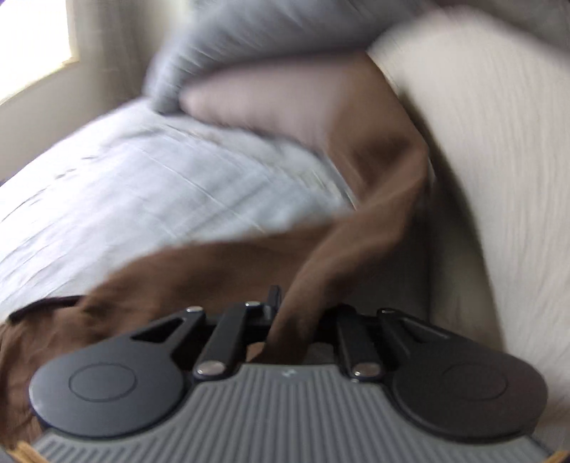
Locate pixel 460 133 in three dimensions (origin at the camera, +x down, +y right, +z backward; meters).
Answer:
(-0.065, 0.115, -0.140)

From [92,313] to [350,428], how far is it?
181 millimetres

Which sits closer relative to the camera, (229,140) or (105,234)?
(105,234)

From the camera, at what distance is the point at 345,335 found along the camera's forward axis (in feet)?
0.238

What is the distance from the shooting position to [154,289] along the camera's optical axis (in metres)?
0.159

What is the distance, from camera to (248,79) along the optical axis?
0.401m

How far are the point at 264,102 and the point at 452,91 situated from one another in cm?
31.8

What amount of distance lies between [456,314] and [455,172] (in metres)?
0.099

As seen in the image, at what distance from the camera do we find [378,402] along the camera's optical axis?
0.045 metres

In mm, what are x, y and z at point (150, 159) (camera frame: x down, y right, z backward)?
(-135, -260, -440)

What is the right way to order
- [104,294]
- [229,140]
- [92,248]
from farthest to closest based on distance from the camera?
1. [229,140]
2. [92,248]
3. [104,294]

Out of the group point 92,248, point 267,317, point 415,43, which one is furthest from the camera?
point 92,248

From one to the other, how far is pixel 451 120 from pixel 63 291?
40.4 centimetres

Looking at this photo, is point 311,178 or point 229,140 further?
point 229,140

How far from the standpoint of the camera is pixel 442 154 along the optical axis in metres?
0.171

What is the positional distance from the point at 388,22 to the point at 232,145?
31.2 cm

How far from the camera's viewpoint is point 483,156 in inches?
4.74

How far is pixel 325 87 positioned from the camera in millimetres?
320

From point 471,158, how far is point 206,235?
0.244 meters

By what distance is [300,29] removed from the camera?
0.911 ft

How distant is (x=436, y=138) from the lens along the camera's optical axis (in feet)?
0.574

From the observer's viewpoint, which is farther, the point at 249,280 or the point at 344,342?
the point at 249,280

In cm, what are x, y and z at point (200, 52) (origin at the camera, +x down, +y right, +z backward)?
(-33.1, -16.2, -39.0)
